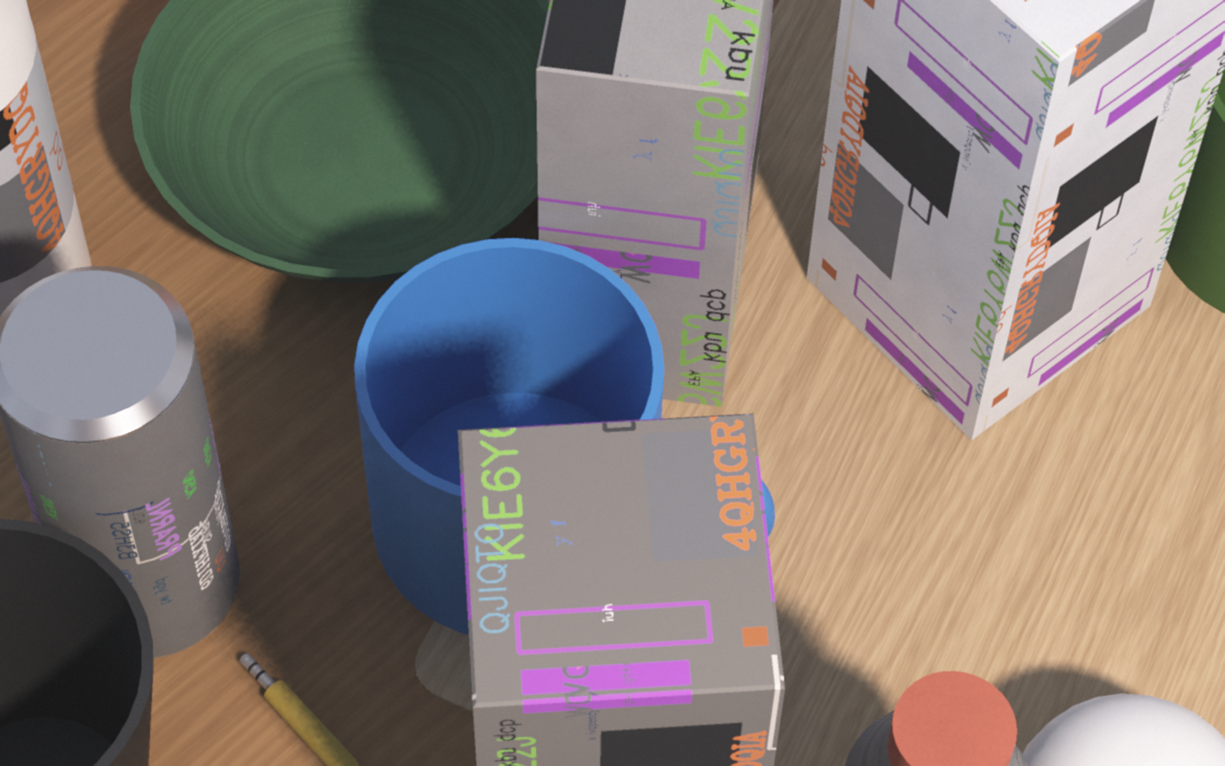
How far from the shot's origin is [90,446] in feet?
2.484

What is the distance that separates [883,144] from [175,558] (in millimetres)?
229

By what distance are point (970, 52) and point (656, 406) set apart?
129 millimetres

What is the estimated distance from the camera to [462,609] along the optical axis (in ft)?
2.815

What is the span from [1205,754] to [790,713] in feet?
0.419

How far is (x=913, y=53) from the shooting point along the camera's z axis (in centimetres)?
80.1

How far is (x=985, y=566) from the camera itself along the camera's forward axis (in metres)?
0.885

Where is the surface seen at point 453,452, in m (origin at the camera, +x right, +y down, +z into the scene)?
(-0.048, 0.021, 0.898)

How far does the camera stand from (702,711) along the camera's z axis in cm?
65.6

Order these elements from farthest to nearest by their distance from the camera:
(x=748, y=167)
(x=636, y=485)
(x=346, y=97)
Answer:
(x=346, y=97) > (x=748, y=167) > (x=636, y=485)

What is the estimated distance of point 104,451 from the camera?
29.93 inches

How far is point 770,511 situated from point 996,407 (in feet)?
0.337

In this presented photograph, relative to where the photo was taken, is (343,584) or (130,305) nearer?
(130,305)

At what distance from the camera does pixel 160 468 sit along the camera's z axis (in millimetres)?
779

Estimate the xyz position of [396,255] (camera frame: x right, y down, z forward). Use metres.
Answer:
(-0.067, -0.040, 0.931)

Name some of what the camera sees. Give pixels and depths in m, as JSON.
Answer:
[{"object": "plug", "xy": [300, 717], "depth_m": 0.851}, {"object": "bowl", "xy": [342, 126], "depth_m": 0.961}]

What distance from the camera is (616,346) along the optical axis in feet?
2.821

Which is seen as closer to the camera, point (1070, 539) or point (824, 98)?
point (1070, 539)
